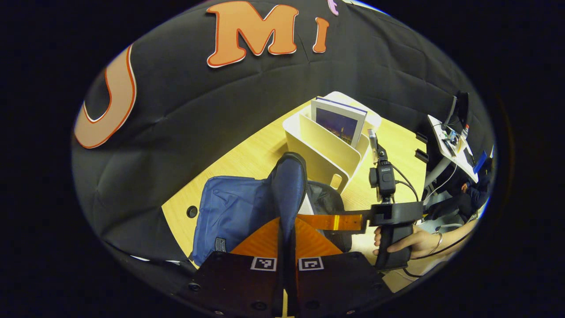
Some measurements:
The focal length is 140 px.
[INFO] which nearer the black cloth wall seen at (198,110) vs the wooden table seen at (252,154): black cloth wall
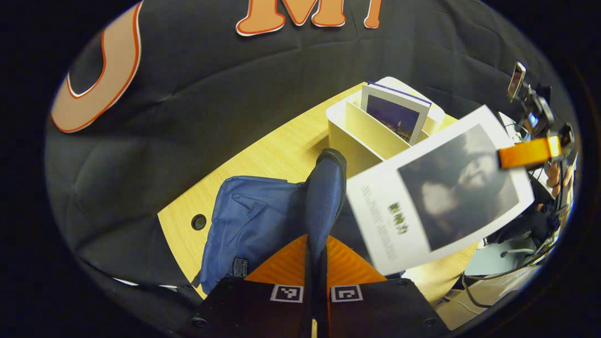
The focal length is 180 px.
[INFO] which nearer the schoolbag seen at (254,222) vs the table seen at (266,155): schoolbag
